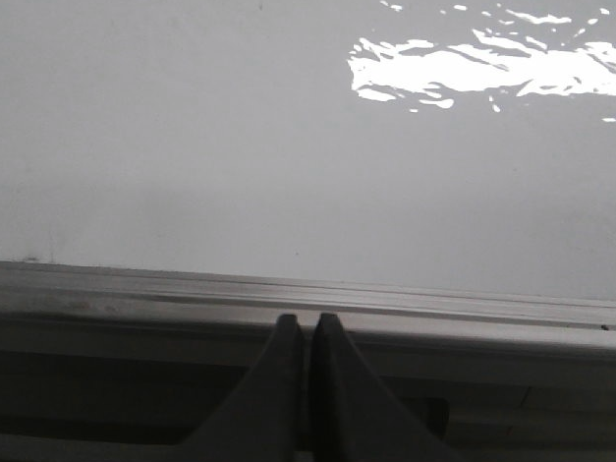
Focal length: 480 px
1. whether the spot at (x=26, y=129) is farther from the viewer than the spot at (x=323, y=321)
yes
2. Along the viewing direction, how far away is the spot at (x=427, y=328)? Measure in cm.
18.0 cm
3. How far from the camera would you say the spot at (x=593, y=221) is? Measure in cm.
18.3 cm
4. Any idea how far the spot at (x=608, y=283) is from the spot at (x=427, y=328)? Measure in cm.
6.9 cm
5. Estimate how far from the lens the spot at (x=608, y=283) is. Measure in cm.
18.1 cm
